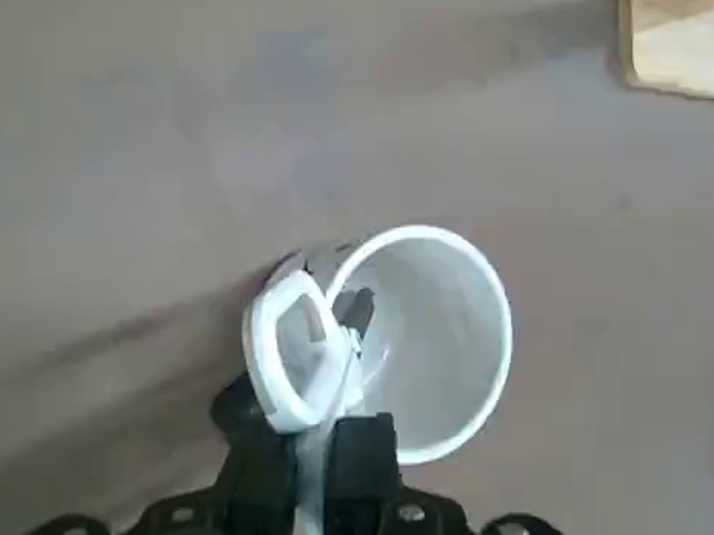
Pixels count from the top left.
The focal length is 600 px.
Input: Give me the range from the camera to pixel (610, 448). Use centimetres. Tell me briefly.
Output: Approximately 41.7 centimetres.
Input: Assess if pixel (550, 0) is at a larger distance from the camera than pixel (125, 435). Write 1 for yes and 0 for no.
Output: 1
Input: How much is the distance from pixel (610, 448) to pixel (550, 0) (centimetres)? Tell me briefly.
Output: I get 30.9 centimetres.
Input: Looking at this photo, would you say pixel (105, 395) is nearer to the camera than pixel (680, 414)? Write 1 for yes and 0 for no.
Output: 1
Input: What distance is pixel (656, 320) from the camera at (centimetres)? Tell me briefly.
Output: Close to 44.0 centimetres.
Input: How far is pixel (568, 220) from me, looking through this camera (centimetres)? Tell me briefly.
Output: 39.8 centimetres or so.
